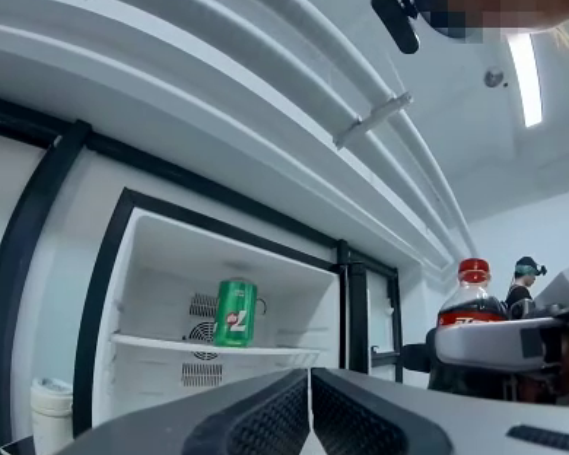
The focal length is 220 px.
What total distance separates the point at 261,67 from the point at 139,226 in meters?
0.824

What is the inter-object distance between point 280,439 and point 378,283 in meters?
2.112

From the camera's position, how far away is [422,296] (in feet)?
5.705

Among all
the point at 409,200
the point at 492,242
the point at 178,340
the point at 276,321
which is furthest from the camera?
the point at 492,242

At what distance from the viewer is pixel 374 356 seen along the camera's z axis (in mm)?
1449

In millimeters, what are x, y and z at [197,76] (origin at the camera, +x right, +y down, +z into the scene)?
(-381, -660, 850)

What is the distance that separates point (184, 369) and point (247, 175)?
0.882 metres

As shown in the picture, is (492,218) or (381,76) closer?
(381,76)

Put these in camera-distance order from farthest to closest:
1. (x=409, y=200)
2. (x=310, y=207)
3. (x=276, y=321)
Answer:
(x=409, y=200) → (x=310, y=207) → (x=276, y=321)

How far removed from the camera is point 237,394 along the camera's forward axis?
7.4 cm

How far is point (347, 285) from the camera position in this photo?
0.418 m

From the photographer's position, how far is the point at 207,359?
0.406m

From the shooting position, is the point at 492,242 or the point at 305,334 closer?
the point at 305,334

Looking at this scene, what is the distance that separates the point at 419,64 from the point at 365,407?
2521mm

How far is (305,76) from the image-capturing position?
0.812 meters

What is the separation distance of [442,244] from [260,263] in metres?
2.338

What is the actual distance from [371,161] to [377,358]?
4.830ft

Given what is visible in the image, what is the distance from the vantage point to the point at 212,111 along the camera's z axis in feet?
3.002

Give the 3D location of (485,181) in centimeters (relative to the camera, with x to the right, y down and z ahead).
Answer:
(274.4, -72.4, 235.3)

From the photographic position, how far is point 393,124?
942 millimetres

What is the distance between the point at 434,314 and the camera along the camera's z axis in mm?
1812

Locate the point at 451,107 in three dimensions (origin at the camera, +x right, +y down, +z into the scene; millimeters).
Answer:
(1744, -1354, 1864)
